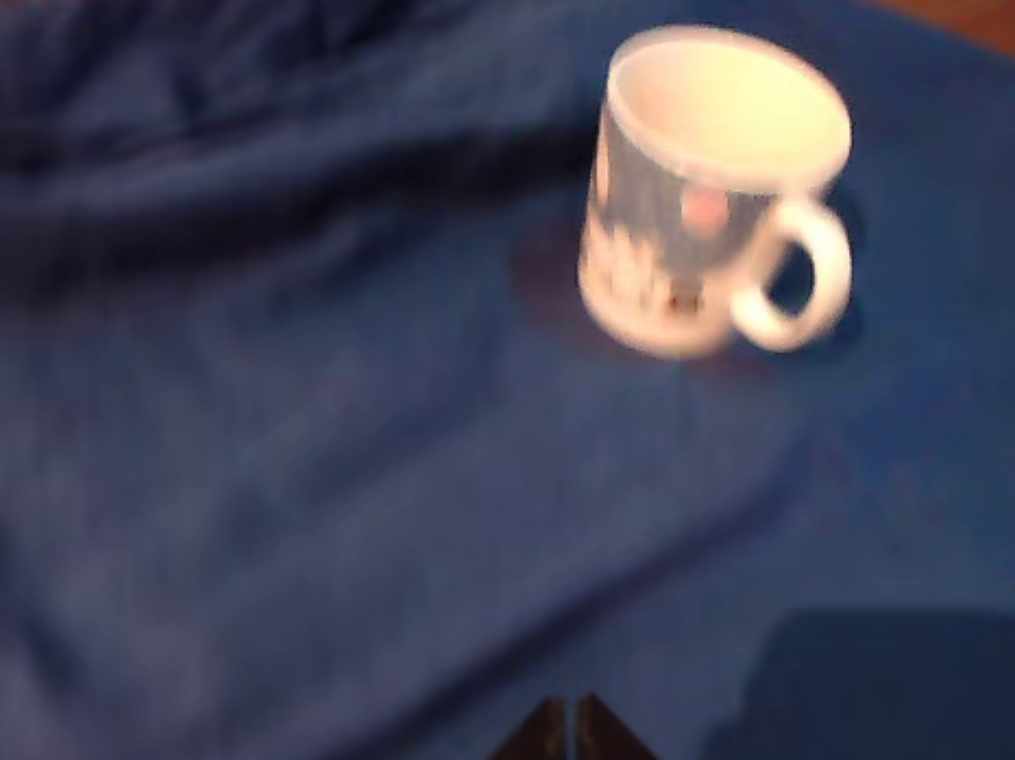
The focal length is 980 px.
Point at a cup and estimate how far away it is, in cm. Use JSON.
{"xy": [724, 144], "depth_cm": 35.8}
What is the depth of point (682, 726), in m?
0.275
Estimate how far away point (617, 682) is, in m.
0.279
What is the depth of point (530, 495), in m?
0.309
